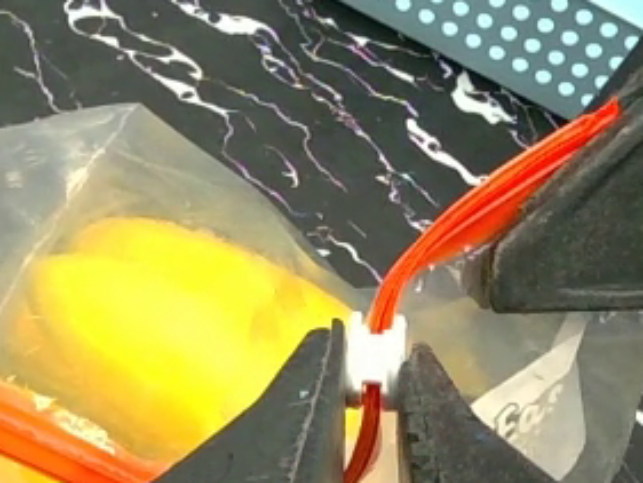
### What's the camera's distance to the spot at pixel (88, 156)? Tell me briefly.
Roughly 397 mm.

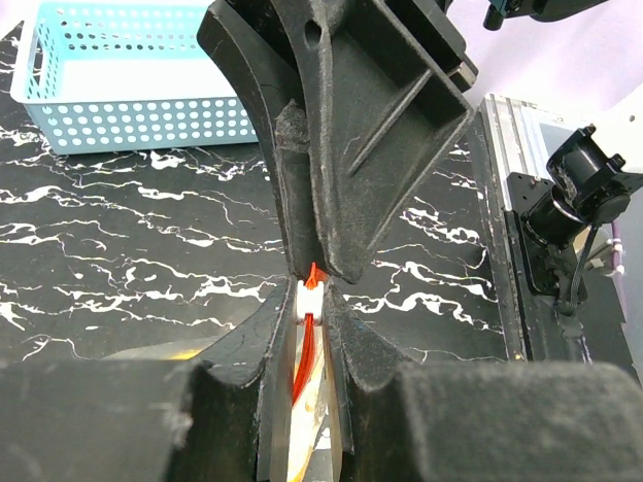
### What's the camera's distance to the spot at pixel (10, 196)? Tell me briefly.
Roughly 425 mm.

